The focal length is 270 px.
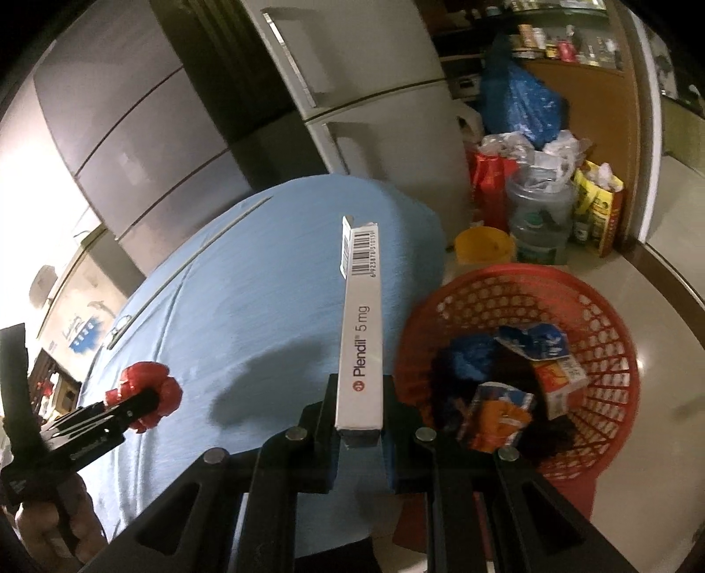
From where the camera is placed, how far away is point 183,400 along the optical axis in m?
0.243

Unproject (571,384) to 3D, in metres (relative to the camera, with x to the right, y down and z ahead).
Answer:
(0.207, 0.072, 0.193)

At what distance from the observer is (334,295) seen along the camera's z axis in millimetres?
262

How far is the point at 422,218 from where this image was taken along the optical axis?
1.119ft

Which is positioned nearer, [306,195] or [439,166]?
[306,195]

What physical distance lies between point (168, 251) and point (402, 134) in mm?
923

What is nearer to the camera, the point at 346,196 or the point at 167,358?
the point at 167,358

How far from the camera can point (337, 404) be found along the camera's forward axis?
3.27 inches

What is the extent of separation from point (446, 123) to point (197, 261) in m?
0.896

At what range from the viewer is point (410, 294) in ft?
0.793

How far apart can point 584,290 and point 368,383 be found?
10.83 inches

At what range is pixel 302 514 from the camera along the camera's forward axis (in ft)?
0.464

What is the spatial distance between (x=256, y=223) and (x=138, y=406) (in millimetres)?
434

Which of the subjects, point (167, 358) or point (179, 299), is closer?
point (167, 358)

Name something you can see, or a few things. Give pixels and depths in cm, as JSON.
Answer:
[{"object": "blue plastic bag", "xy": [516, 102], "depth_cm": 74.7}]

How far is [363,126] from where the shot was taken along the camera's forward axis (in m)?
0.719

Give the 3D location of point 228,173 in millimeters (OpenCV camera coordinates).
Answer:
(-401, -426, 704)

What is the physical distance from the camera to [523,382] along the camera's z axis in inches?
9.45
